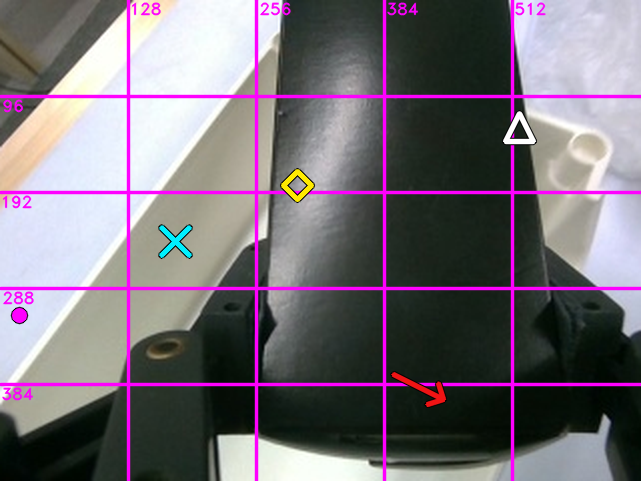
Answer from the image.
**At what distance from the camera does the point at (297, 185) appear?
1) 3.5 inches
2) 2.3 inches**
1

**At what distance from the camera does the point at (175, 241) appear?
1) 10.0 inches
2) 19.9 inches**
1

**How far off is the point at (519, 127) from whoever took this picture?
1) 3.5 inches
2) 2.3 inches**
1

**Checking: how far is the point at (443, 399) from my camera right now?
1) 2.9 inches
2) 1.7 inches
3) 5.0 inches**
1

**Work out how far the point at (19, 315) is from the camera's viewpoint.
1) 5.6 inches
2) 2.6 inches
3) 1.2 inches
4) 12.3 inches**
4

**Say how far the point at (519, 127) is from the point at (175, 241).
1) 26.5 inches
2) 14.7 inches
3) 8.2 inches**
3

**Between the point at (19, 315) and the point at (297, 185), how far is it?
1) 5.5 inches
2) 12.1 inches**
2

